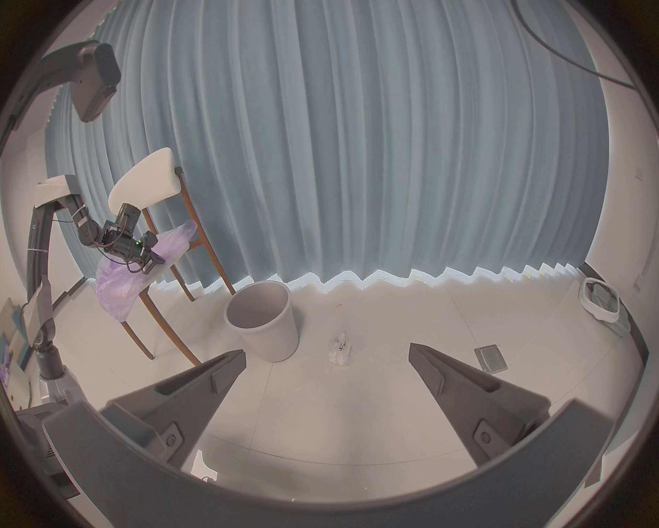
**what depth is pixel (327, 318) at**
73.9 cm

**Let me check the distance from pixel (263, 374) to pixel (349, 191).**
74.4 cm

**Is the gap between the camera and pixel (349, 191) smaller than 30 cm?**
no

